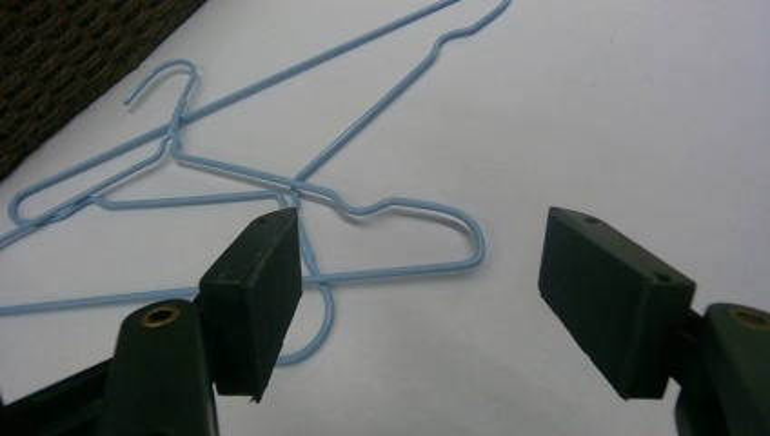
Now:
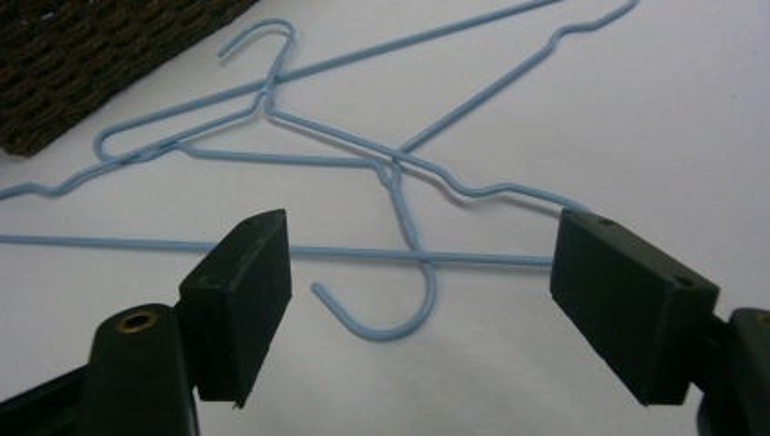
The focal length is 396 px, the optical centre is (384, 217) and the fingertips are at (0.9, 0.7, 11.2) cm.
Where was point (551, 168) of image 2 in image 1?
[434, 176]
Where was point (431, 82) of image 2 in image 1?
[324, 106]
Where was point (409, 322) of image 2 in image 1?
[310, 344]
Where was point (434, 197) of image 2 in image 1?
[331, 218]
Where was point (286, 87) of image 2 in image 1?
[192, 127]
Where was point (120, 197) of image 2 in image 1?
[39, 259]
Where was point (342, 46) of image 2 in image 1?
[243, 78]
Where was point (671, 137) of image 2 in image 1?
[543, 132]
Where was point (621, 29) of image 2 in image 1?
[498, 30]
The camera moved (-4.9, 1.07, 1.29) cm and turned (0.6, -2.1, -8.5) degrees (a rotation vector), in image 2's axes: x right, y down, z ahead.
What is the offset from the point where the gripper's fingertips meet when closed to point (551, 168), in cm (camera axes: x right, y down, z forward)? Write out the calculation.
Match in image 1: (434, 176)
Lens distortion: small
Without the rotation = (434, 176) rotated by (-0.6, 2.1, 8.5) degrees = (454, 189)
Parallax in x = 454 − 551 = -97 px
Pixels from centre = 454 − 384 = 70 px
Depth = (focal length × move right − pixels from centre × move ahead) ÷ parallax = (396 × (-4.9) − 70 × 1.29) ÷ (-97) = (-1940.4 − 90.3) ÷ (-97) = -2030.7 ÷ (-97) = 20.9 cm
Right of the camera = (x − centre x) × depth ÷ focal length = (551 − 384) × 20.9 ÷ 396 = 8.8 cm
Down from the camera = (y − centre y) × depth ÷ focal length = (168 − 217) × 20.9 ÷ 396 = -2.6 cm
From the fingertips = (right, down, depth) − fingertips = (8.8, -2.6, 20.9) − (0.9, 0.7, 11.2) = (7.9, -3.3, 9.7) cm
Would the fingertips close on that exact spot? no
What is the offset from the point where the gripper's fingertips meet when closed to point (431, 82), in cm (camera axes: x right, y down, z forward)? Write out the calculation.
Match in image 1: (324, 106)
Lens distortion: small
Without the rotation = (324, 106) rotated by (-0.6, 2.1, 8.5) degrees = (355, 104)
Parallax in x = 355 − 431 = -76 px
Pixels from centre = 355 − 384 = -29 px
Depth = (focal length × move right − pixels from centre × move ahead) ÷ parallax = (396 × (-4.9) − (-29) × 1.29) ÷ (-76) = (-1940.4 − (-37.41)) ÷ (-76) = -1902.99 ÷ (-76) = 25.0 cm
Right of the camera = (x − centre x) × depth ÷ focal length = (431 − 384) × 25.0 ÷ 396 = 3.0 cm
Down from the camera = (y − centre y) × depth ÷ focal length = (82 − 217) × 25.0 ÷ 396 = -8.5 cm
From the fingertips = (right, down, depth) − fingertips = (3.0, -8.5, 25.0) − (0.9, 0.7, 11.2) = (2.1, -9.2, 13.8) cm
Would the fingertips close on that exact spot? no
